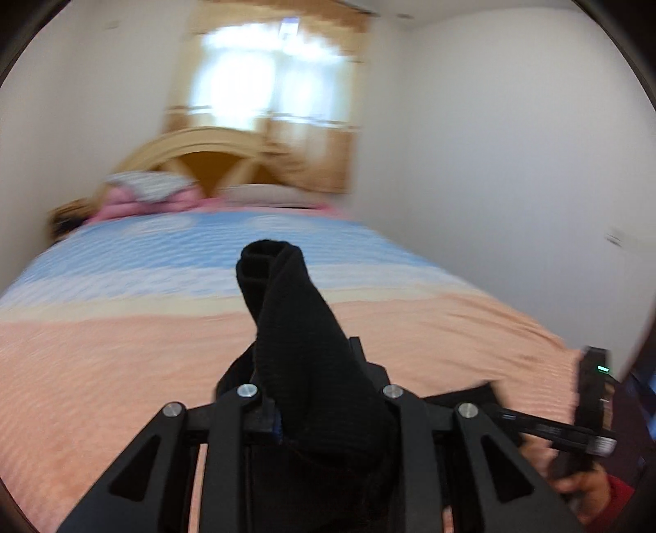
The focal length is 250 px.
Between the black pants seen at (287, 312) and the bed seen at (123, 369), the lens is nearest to the black pants.
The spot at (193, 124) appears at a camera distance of 134.8 centimetres.
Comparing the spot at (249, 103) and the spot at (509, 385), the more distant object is the spot at (249, 103).
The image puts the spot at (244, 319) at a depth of 43.7 centimetres.
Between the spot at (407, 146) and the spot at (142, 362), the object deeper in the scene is the spot at (407, 146).
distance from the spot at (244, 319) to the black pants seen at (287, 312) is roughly 36.6 centimetres
